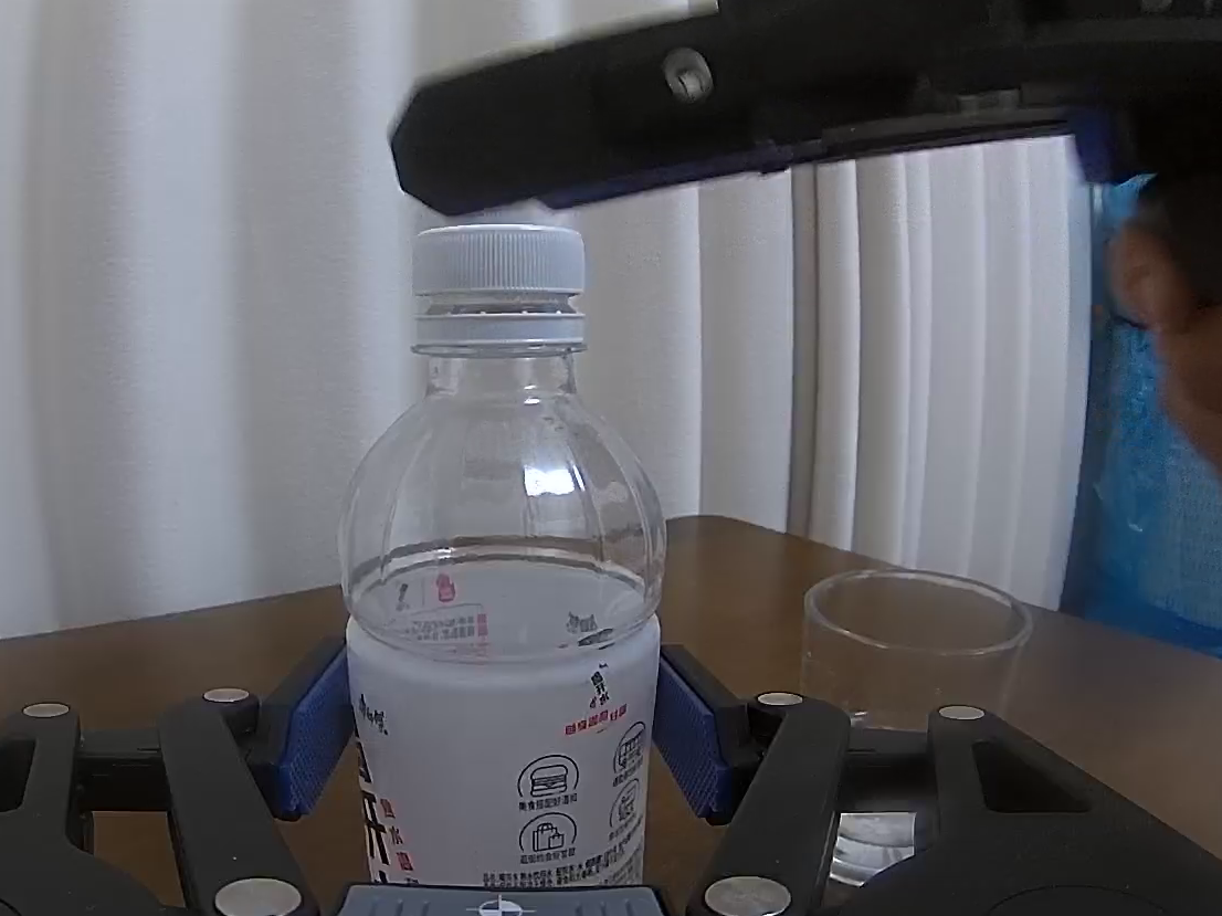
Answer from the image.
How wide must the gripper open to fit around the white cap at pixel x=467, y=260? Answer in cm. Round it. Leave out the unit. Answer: 2
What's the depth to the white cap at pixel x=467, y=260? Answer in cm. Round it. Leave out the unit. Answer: 11
